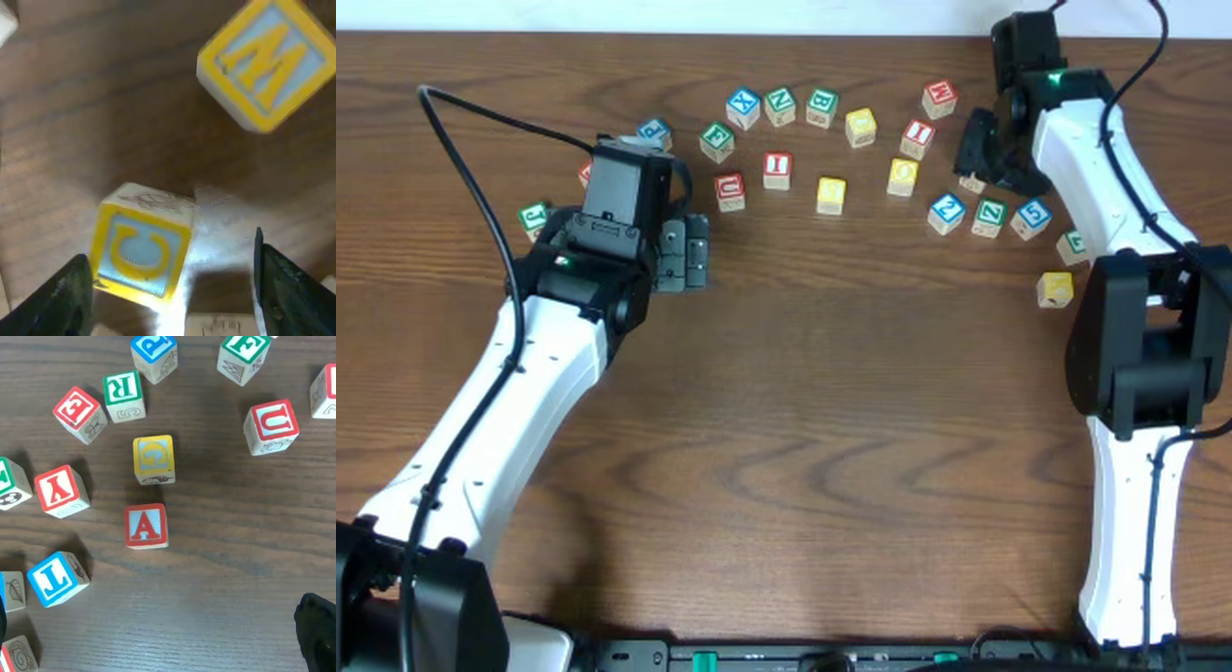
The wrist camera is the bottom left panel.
Relative to the jaws and in their own frame, the yellow block near x=153, y=457 is 0 centimeters to the right, 0 centimeters up and 15 centimeters forward.
